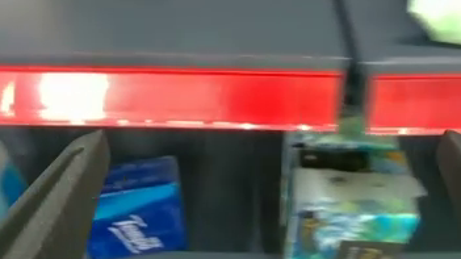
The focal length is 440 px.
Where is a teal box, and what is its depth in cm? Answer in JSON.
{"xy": [351, 220], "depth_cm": 48.2}
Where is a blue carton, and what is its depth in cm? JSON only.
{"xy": [134, 207], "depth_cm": 57.1}
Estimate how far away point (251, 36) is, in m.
0.305
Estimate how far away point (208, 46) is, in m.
0.296
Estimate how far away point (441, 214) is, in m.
0.708
